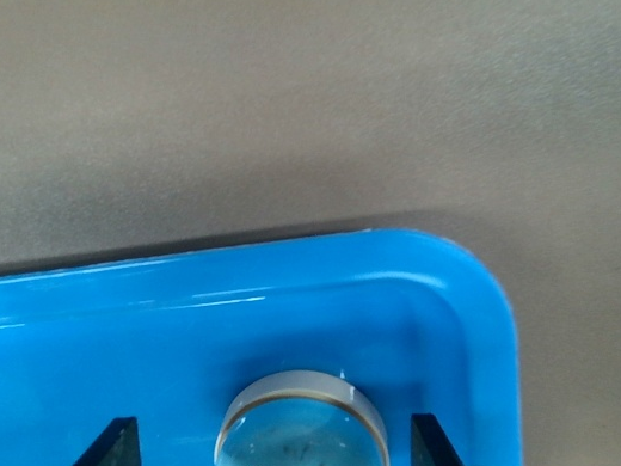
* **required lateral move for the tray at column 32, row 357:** Left.
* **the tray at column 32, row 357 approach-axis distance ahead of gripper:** 1.9 centimetres.
